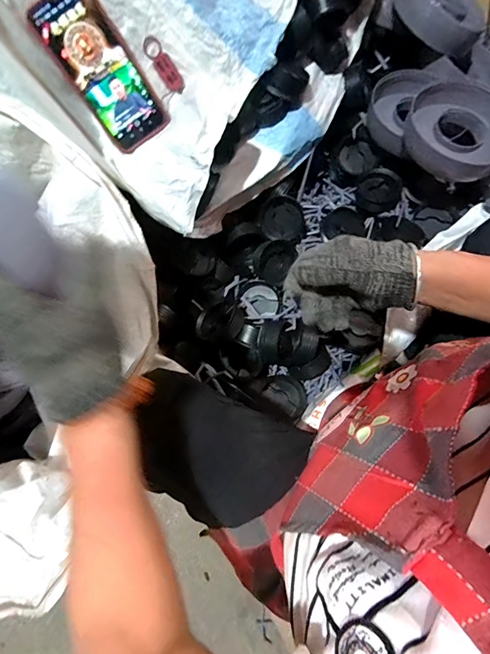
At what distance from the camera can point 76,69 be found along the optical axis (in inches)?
17.39

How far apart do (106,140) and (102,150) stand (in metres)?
0.014

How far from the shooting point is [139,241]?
17.17 inches

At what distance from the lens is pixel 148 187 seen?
485mm

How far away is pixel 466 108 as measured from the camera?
0.576m

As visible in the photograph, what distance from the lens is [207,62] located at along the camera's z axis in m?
0.520

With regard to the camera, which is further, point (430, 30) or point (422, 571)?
point (430, 30)

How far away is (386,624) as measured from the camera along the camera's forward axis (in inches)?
6.28

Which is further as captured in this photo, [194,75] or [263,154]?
[263,154]

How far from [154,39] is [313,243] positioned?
0.375 m

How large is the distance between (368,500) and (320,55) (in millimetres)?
651

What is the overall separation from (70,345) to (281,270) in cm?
43.4

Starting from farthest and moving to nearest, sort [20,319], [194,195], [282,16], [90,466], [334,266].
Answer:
[282,16], [194,195], [334,266], [90,466], [20,319]

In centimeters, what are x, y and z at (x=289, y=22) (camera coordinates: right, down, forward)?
(6.4, -43.1, 53.2)

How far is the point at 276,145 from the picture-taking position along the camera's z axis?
586mm

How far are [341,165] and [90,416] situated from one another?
2.006 ft

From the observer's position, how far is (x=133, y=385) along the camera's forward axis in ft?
0.866

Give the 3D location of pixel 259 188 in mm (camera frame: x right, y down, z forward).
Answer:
(23, -226, 615)

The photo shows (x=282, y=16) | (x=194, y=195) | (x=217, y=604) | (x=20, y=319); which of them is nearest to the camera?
(x=20, y=319)

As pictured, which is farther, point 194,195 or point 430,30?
point 430,30

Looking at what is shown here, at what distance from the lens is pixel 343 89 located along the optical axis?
0.628 metres

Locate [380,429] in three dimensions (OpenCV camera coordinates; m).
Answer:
(0.097, 0.073, 0.269)

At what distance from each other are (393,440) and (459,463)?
4.3 centimetres
